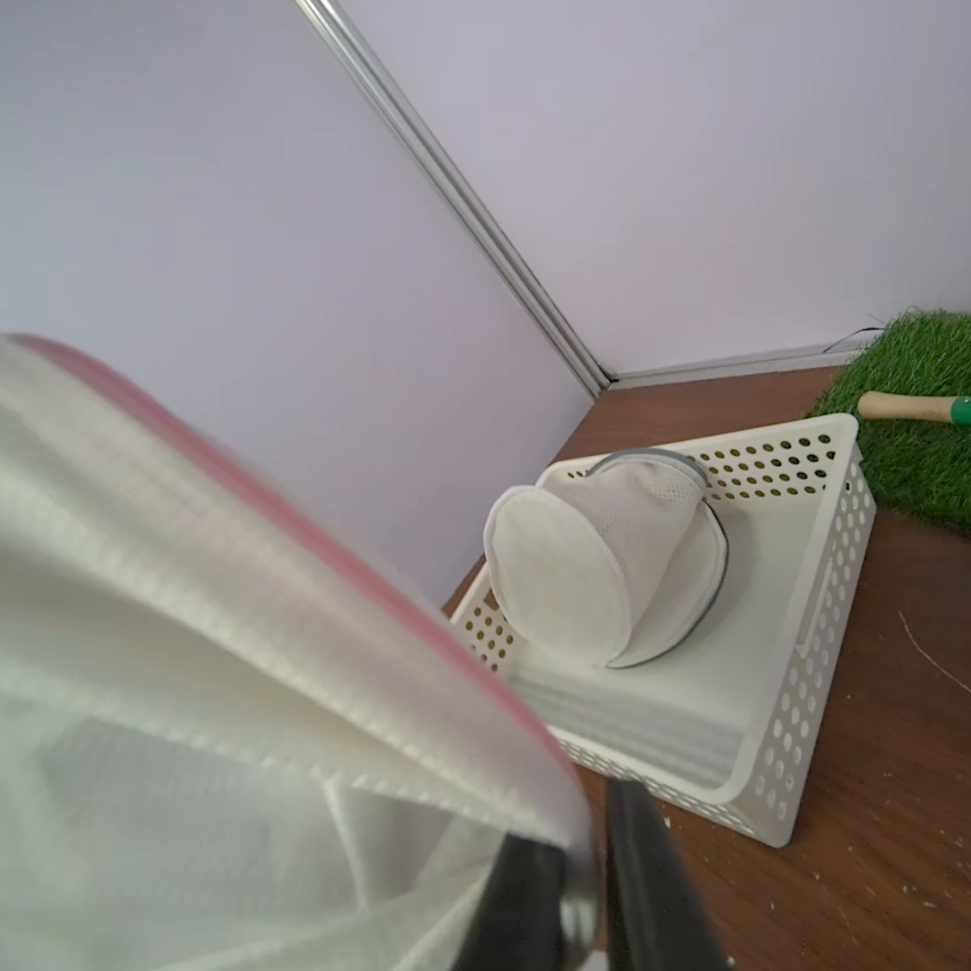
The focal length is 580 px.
The gripper tips — how far from the white perforated basket located at <702, 724>?
(A) 47.8 cm (B) 34.1 cm (C) 24.3 cm
B

